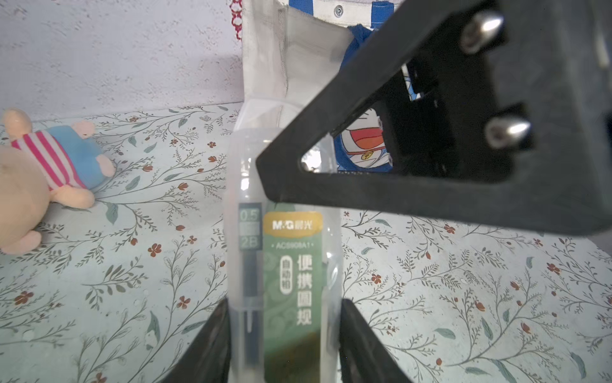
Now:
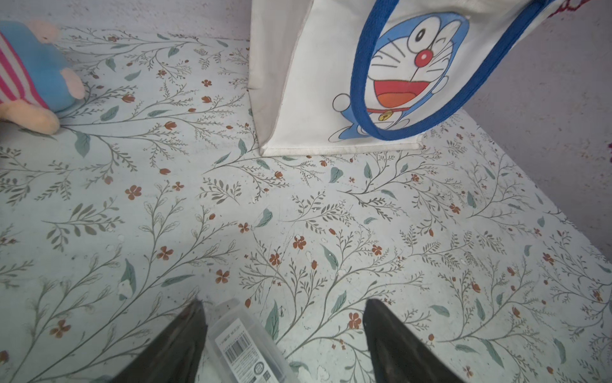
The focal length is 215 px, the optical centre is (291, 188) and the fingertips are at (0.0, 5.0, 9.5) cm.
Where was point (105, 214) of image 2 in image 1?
[131, 273]
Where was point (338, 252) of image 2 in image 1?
[339, 285]
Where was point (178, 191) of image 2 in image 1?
[192, 244]
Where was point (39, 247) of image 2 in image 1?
[79, 308]
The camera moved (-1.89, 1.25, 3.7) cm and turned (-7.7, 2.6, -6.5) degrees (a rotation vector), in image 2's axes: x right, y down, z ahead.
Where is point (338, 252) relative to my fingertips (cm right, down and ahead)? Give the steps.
Match in image 1: (339, 285)
Lens distortion: small
Corrected for the turn = (339, 285) rotated by (7.7, -2.6, 6.5) degrees = (318, 255)
Disparity in x = 318 - 338 = -20 px
Pixels from centre = 318 - 291 = 27 px
Depth = (focal length · move right - pixels from centre · move ahead) / disparity = (215 · (-1.89) - 27 · 3.7) / (-20) = (-406.35 - 99.9) / (-20) = -506.25 / (-20) = 25.3 cm
Right of the camera ≈ 5.5 cm
Down from the camera ≈ 7.1 cm
Offset = (right, down, depth) - fingertips = (5.5, 7.1, 25.3) - (0.0, 5.0, 9.5) = (5.5, 2.1, 15.8) cm
Between the fingers? no
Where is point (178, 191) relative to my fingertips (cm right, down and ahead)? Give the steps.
Match in image 1: (192, 244)
Lens distortion: small, but non-square pixels can throw off triangulation
Estimated depth ≈ 25.5 cm
Right of the camera = (x - centre x) · depth / focal length = (178 - 291) · 25.5 / 215 = -13.4 cm
Down from the camera = (y - centre y) · depth / focal length = (191 - 188) · 25.5 / 215 = 0.4 cm
Offset = (right, down, depth) - fingertips = (-13.4, 0.4, 25.5) - (0.0, 5.0, 9.5) = (-13.4, -4.6, 16.0) cm
Between the fingers? no
